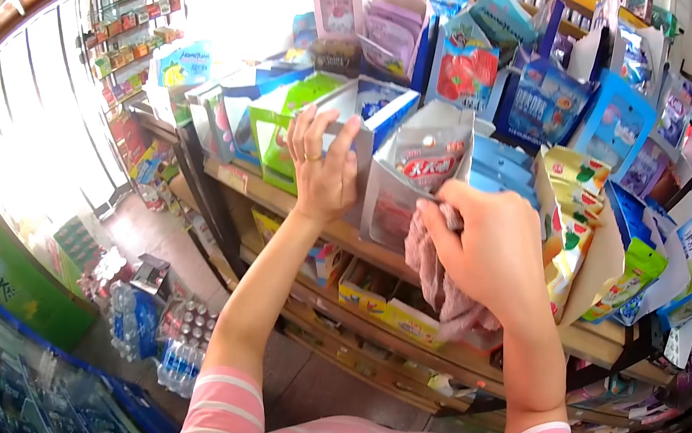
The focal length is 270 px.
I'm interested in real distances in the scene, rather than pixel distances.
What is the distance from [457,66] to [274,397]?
4.957 ft

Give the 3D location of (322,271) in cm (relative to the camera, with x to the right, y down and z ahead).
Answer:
(-5.2, 12.0, 58.8)

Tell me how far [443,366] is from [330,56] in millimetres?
727

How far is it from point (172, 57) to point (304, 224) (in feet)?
1.37

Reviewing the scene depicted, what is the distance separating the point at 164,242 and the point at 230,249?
1484mm

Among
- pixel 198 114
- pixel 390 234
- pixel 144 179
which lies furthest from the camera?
pixel 144 179

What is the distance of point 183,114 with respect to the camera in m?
0.44

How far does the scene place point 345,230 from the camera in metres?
0.40

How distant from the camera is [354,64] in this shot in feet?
1.38

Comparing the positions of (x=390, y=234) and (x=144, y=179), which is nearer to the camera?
(x=390, y=234)

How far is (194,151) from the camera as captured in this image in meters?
0.49

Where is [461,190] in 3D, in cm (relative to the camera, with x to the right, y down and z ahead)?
(8.2, -1.9, 17.9)

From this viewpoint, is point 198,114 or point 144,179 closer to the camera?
point 198,114

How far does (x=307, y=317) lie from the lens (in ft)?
3.01

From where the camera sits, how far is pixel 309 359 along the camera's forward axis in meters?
1.25

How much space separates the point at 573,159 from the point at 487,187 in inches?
5.34

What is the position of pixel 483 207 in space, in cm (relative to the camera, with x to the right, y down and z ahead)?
(9.0, -0.6, 16.2)

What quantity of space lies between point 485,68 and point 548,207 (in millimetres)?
207

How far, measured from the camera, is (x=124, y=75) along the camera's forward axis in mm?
1397

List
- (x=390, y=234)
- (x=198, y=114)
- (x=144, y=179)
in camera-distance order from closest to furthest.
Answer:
(x=390, y=234) → (x=198, y=114) → (x=144, y=179)

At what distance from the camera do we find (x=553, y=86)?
23.9cm

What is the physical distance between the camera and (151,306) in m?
1.14
